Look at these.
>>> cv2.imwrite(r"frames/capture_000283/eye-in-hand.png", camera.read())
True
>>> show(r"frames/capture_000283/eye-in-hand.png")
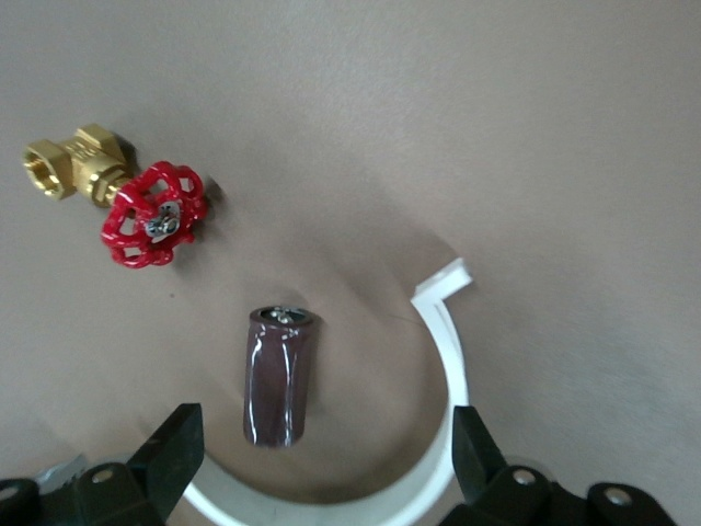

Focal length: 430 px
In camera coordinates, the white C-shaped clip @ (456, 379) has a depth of one hundred seventy-nine millimetres.
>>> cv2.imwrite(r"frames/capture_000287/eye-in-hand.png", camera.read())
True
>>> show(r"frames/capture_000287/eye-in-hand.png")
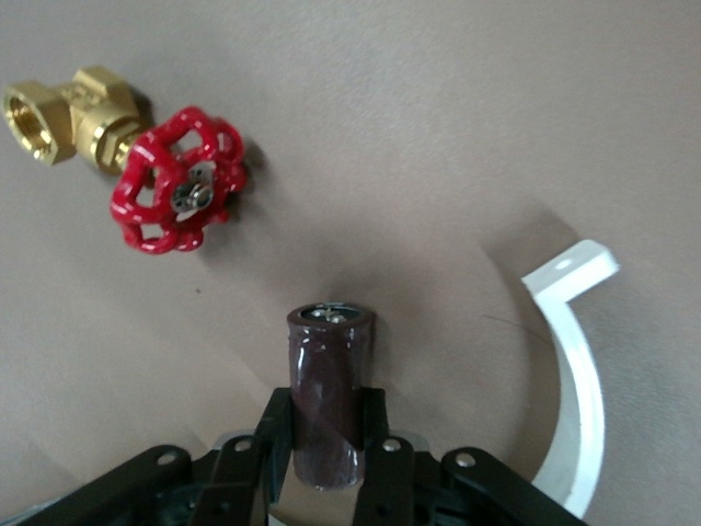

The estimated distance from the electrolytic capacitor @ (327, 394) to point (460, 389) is fifty-four millimetres.
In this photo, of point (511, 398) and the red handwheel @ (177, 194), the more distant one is point (511, 398).
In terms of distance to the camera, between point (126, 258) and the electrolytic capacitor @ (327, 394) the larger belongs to point (126, 258).
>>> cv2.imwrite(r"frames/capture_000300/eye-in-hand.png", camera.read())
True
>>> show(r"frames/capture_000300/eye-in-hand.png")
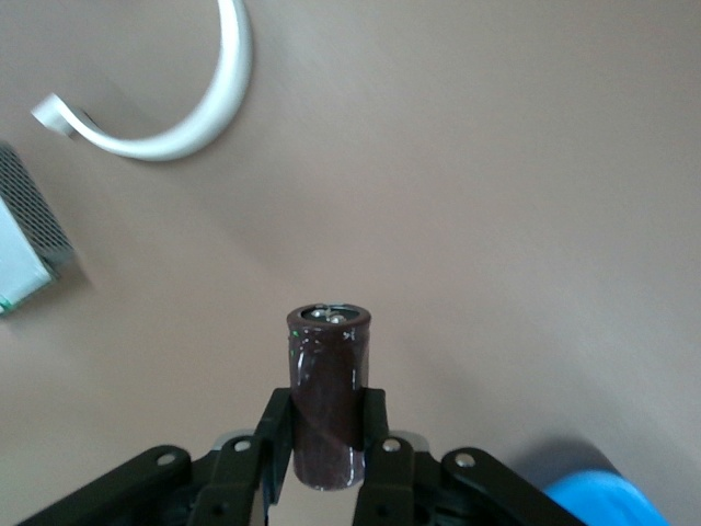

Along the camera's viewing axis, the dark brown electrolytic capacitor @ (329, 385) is one hundred forty-two millimetres out.
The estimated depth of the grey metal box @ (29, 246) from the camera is three hundred twenty-three millimetres.
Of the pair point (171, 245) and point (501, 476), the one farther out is point (171, 245).
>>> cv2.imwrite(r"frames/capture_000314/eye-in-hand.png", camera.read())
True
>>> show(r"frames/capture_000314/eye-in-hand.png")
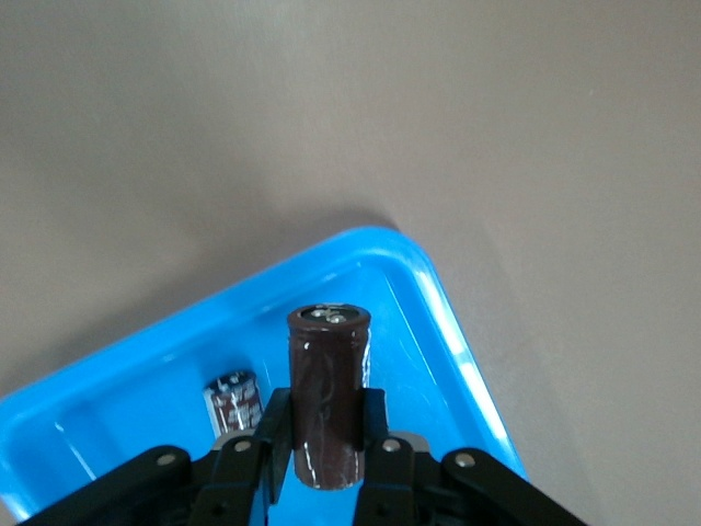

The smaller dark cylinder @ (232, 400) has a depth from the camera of two hundred thirty millimetres.
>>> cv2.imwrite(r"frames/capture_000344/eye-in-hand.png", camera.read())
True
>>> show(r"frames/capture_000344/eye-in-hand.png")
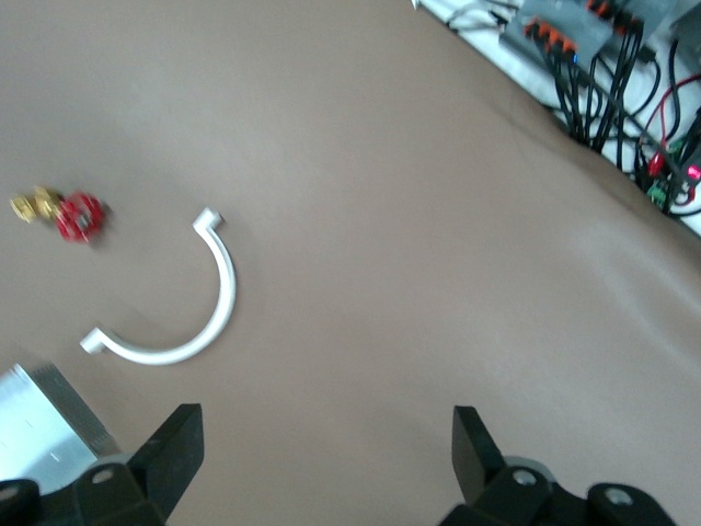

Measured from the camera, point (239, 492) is four hundred seventy millimetres away.
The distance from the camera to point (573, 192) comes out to four hundred seventy-one millimetres.
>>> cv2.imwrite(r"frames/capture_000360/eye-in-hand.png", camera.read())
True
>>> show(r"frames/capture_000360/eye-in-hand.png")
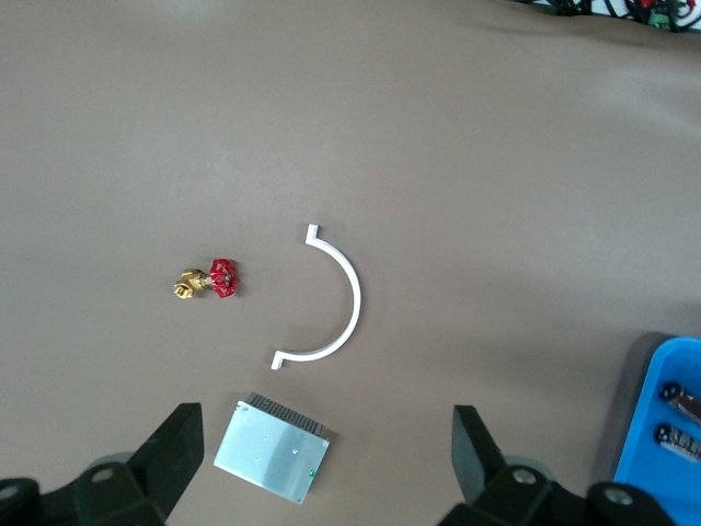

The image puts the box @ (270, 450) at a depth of five hundred fifty-two millimetres.
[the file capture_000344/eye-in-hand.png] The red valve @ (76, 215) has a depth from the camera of four hundred twenty-one millimetres.
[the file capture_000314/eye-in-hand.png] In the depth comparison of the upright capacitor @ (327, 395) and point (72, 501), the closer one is point (72, 501).
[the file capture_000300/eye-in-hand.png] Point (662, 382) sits three hundred six millimetres from the camera.
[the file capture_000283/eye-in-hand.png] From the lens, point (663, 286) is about one hundred eighty-one millimetres away.
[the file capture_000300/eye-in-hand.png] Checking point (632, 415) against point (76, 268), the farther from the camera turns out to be point (76, 268).
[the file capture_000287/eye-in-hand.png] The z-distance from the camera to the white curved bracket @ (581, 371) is one hundred thirty-one millimetres.
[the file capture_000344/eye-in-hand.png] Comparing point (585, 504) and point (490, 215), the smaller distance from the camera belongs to point (585, 504).
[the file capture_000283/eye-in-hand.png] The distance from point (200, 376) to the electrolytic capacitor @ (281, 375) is sixty-two millimetres.
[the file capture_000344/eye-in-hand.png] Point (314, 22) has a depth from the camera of four hundred sixty millimetres.
